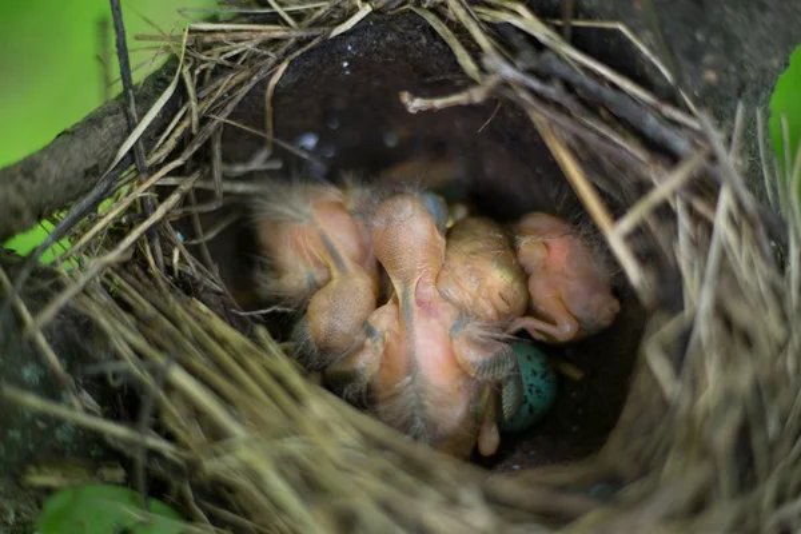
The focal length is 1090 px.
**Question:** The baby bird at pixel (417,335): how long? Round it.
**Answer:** 7 cm.

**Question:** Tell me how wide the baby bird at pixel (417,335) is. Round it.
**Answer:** 4 cm.

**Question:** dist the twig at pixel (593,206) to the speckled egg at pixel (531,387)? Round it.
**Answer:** 6 cm.

